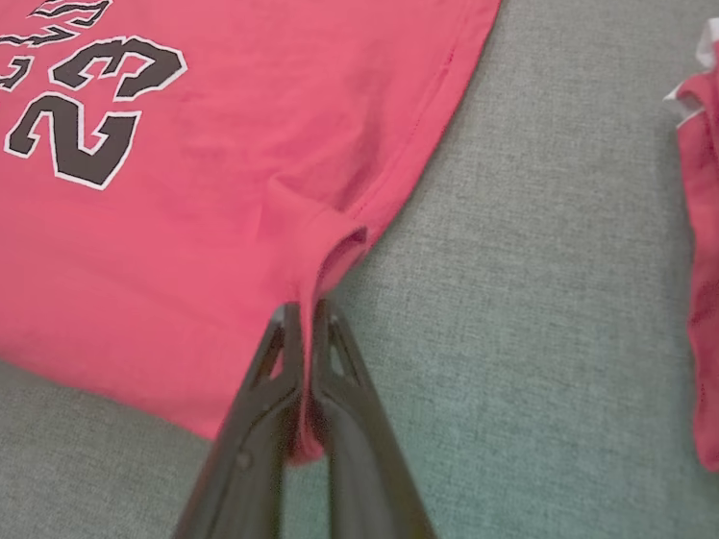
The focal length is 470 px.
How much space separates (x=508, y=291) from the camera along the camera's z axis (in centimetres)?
17.1

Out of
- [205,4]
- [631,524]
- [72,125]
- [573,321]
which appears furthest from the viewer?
[205,4]

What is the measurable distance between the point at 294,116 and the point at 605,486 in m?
0.176

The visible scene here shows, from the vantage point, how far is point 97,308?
0.164 m

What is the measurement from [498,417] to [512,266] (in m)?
0.053

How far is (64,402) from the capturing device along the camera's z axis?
16.4 centimetres

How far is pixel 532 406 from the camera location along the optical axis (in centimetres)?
15.5

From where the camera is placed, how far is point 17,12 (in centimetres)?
28.3

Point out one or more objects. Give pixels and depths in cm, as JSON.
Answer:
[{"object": "garment", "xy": [224, 19], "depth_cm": 25.3}]

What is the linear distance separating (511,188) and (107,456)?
0.587 feet

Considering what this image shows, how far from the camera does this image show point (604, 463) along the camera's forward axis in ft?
0.484

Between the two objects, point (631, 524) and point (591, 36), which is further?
point (591, 36)

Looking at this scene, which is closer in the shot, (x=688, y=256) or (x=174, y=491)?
(x=174, y=491)

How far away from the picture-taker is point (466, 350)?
0.537ft

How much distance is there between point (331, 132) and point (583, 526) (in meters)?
0.164

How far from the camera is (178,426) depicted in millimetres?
158

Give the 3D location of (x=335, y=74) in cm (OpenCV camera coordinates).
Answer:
(-1.1, -8.9, 21.8)

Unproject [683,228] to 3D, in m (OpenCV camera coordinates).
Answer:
(0.114, -0.014, 0.179)
